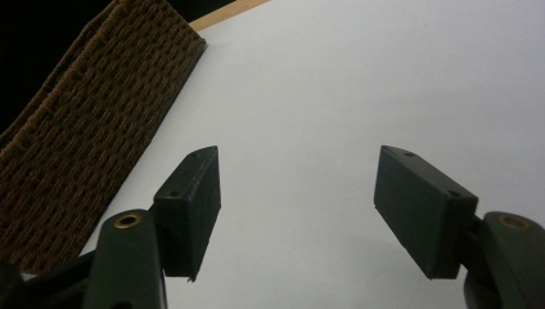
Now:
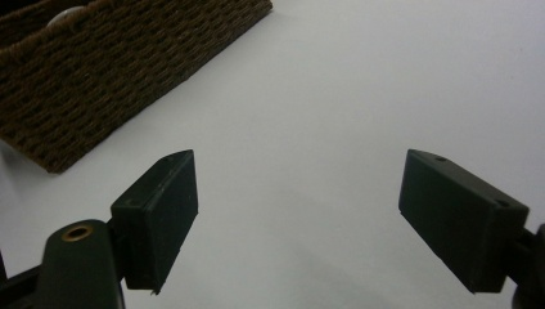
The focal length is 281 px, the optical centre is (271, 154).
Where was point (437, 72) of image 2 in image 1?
[356, 48]
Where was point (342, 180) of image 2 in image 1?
[291, 198]
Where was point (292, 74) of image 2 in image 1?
[232, 102]
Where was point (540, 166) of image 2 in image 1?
[471, 112]
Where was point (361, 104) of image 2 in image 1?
[295, 110]
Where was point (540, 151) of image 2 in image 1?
[467, 95]
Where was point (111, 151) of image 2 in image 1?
hidden
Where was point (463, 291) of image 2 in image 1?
[423, 282]
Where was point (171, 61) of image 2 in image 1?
[127, 133]
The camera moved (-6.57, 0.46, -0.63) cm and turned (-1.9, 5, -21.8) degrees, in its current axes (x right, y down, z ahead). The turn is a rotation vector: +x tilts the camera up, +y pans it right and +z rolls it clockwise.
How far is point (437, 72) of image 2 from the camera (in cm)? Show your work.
Match in image 1: (356, 48)
Lens distortion: small
With the camera's turn undone = (356, 48) rotated by (1.9, -5, 21.8) degrees = (365, 75)
Disparity in x = 365 - 437 = -72 px
Pixels from centre = 365 - 271 = 94 px
Depth = (focal length · move right - pixels from centre · move ahead) / disparity = (281 · (-6.57) - 94 · (-0.63)) / (-72) = (-1846.17 - (-59.22)) / (-72) = -1786.95 / (-72) = 24.8 cm
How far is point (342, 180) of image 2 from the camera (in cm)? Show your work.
Match in image 1: (291, 198)
Lens distortion: small
With the camera's turn undone = (291, 198) rotated by (1.9, -5, 21.8) degrees = (251, 188)
Disparity in x = 251 - 342 = -91 px
Pixels from centre = 251 - 271 = -20 px
Depth = (focal length · move right - pixels from centre · move ahead) / disparity = (281 · (-6.57) - (-20) · (-0.63)) / (-91) = (-1846.17 - 12.6) / (-91) = -1858.77 / (-91) = 20.4 cm
